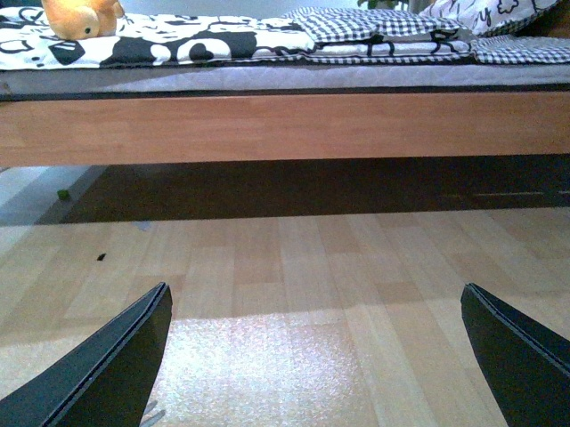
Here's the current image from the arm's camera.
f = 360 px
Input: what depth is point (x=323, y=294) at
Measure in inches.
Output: It's 34.3 in away.
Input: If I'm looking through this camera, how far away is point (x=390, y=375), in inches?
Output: Roughly 26.2 in.
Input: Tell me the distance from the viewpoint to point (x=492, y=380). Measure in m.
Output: About 0.089 m from the camera.
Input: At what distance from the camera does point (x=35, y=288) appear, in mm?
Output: About 867 mm from the camera.
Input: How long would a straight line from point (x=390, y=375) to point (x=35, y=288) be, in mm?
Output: Roughly 851 mm.
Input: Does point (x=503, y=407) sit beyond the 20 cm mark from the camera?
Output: No
